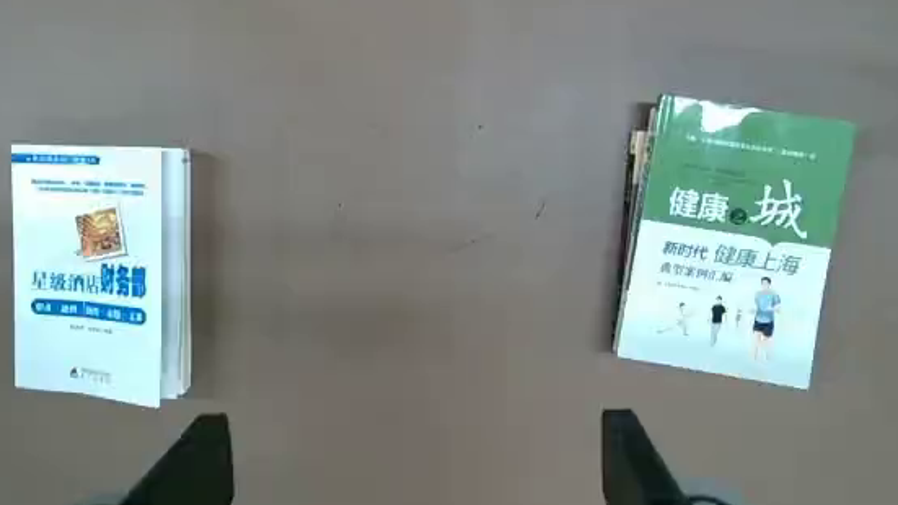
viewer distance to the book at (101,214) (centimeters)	58.4
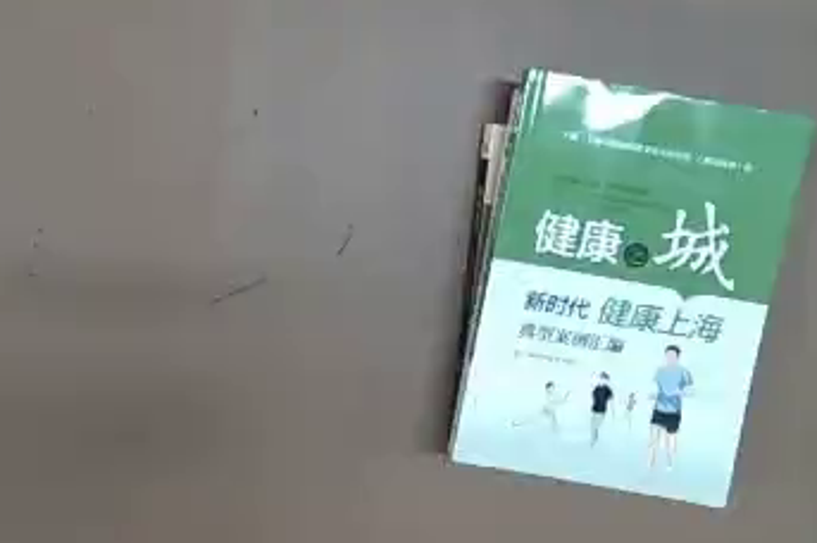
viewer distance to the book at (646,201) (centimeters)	54.7
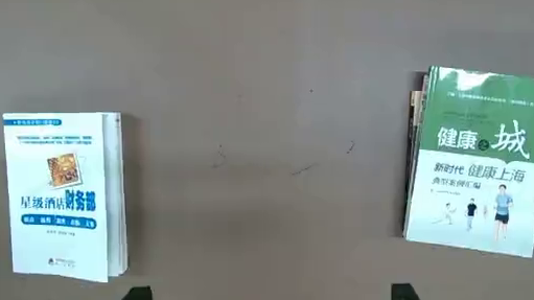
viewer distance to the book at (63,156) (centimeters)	56.9
